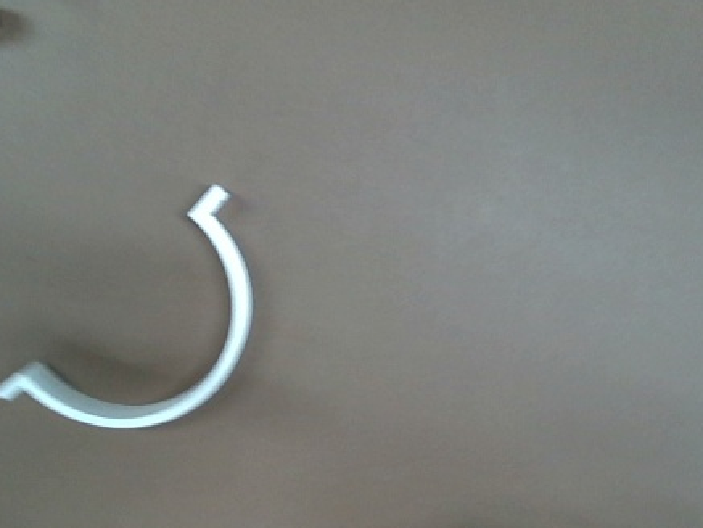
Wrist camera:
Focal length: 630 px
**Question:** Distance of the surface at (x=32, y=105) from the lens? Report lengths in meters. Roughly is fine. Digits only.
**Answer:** 0.39

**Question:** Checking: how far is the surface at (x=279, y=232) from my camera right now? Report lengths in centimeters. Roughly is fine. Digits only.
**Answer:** 41

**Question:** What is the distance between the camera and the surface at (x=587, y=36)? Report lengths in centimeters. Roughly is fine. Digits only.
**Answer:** 42

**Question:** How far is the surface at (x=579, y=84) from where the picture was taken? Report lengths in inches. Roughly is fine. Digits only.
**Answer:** 17

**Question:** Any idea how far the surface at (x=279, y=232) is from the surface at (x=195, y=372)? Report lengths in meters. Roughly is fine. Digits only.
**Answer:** 0.11

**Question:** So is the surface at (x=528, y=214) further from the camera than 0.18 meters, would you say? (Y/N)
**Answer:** Y

